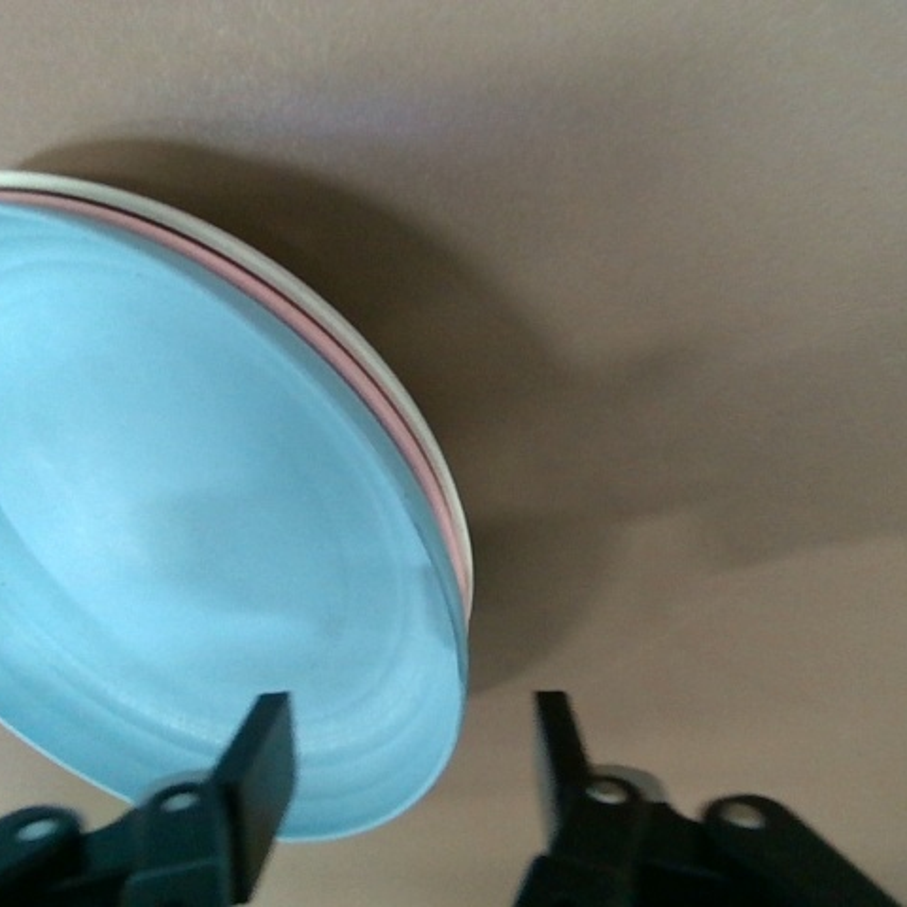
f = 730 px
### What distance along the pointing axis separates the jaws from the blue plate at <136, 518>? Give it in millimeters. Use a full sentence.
The remaining forward travel before the fingers are even with the blue plate at <136, 518> is 72 mm.

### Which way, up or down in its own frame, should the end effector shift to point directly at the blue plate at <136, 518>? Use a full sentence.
In the end effector's frame, the vertical direction toward the blue plate at <136, 518> is up.

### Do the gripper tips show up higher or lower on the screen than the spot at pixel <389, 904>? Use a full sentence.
In the picture, the gripper tips appear higher than the spot at pixel <389, 904>.

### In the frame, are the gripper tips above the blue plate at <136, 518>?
No.

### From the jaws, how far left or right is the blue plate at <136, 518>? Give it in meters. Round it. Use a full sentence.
Seen from the wrist camera, the blue plate at <136, 518> is offset from the fingertips by 0.09 m left.

